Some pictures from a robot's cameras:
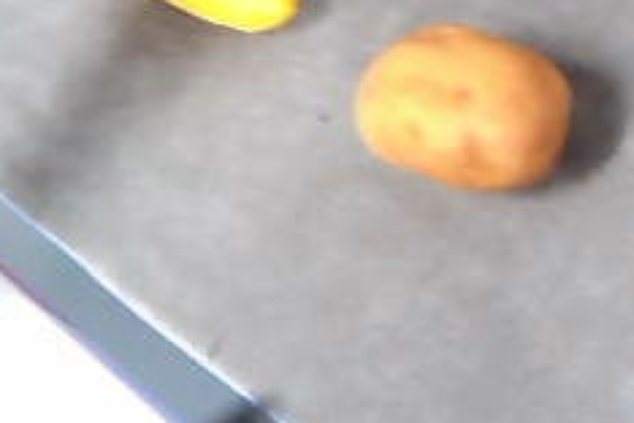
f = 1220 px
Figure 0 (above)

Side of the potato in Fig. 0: right.
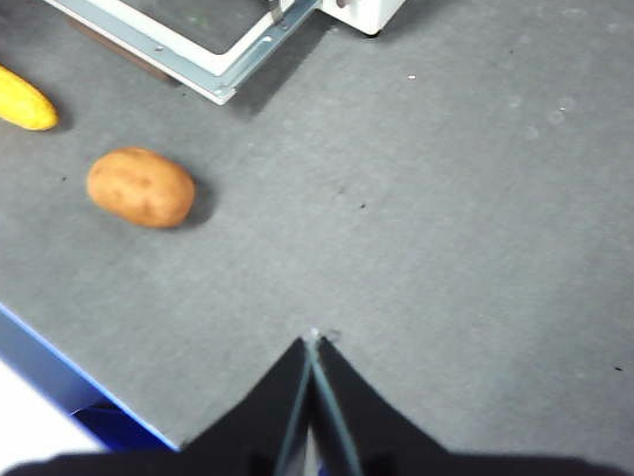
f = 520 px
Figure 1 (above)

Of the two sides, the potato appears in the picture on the left.
